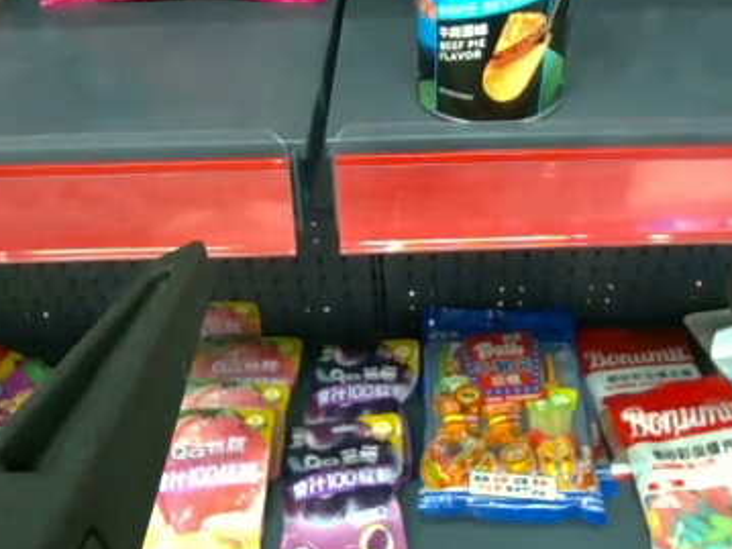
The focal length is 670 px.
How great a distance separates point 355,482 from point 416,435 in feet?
0.24

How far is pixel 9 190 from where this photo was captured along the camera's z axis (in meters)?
0.28

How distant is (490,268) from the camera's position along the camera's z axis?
2.283 feet

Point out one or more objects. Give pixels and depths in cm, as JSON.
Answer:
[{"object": "green can", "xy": [498, 23], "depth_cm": 24.6}]

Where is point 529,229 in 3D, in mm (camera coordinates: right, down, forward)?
(66, -18, 263)

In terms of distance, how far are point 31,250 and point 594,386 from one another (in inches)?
19.99

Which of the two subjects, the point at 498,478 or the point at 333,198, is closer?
the point at 333,198

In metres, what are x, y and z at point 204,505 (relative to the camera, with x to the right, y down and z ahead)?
(-0.132, 0.192, 0.562)

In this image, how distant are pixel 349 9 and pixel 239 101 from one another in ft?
0.38

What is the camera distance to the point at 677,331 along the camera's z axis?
0.68 metres

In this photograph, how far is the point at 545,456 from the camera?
0.57 metres

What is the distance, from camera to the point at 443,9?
0.828 ft

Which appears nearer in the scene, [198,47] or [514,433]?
[198,47]

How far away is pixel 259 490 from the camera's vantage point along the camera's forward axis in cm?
56.9

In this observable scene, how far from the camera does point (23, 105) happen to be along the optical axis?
0.31 meters

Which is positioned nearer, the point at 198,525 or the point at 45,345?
the point at 198,525

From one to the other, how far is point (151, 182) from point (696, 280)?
611 millimetres

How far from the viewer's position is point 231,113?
0.29 meters
